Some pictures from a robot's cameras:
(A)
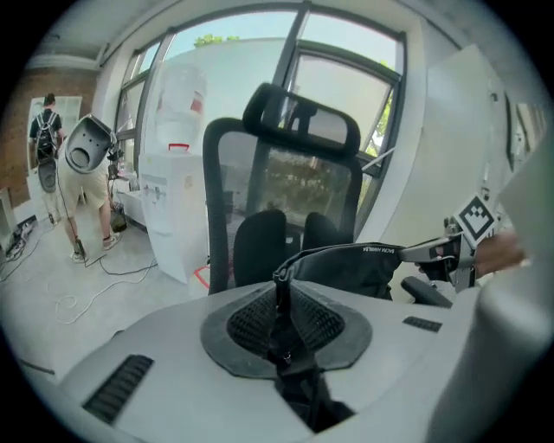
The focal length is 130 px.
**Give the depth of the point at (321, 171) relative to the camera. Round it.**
Approx. 37 cm.

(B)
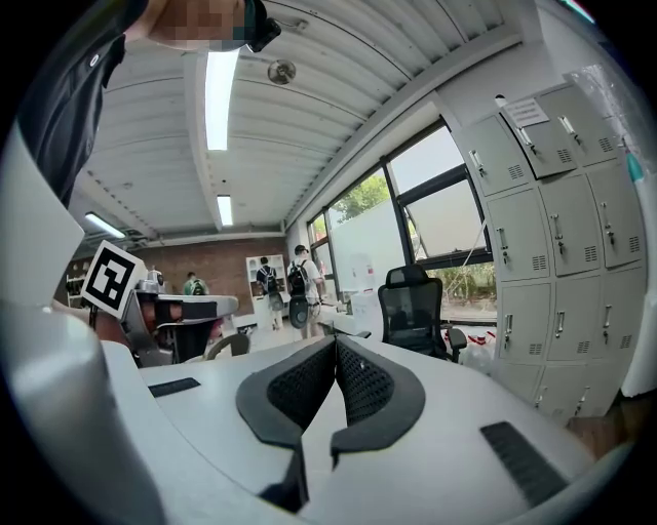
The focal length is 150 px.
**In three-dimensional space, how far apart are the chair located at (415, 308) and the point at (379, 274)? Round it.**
Approx. 115 cm.

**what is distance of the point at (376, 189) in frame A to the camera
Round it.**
Approx. 84 cm.

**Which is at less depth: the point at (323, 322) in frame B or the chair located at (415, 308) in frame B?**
The chair located at (415, 308) in frame B.

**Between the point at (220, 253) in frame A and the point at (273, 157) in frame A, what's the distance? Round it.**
Approx. 27 cm.

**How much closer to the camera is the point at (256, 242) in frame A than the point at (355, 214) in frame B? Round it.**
220 cm.

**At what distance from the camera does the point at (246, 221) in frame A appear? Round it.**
Approx. 30 cm.

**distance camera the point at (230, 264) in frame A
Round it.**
Approx. 29 cm.

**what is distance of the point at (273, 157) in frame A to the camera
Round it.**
Approx. 32 cm.

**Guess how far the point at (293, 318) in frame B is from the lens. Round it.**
Approx. 202 cm.

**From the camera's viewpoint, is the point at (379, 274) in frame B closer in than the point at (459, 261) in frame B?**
No.

